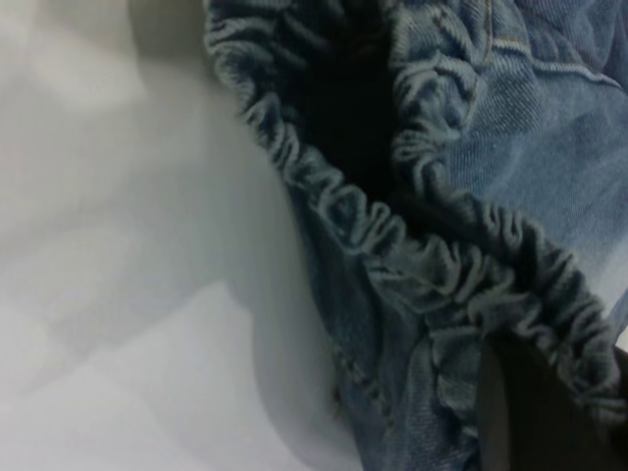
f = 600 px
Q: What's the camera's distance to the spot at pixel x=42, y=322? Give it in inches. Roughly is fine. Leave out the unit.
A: 6
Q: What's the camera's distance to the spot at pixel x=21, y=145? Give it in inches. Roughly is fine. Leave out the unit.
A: 5
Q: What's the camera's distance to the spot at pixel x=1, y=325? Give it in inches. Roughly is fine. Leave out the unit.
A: 6
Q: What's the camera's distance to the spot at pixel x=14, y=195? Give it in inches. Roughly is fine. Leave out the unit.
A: 5
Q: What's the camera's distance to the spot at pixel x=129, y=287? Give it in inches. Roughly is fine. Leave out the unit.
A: 7
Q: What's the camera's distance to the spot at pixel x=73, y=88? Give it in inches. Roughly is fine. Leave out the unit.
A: 5
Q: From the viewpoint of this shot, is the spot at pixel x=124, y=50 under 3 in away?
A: No
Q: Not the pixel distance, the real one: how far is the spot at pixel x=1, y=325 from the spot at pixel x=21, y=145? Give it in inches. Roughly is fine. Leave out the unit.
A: 2
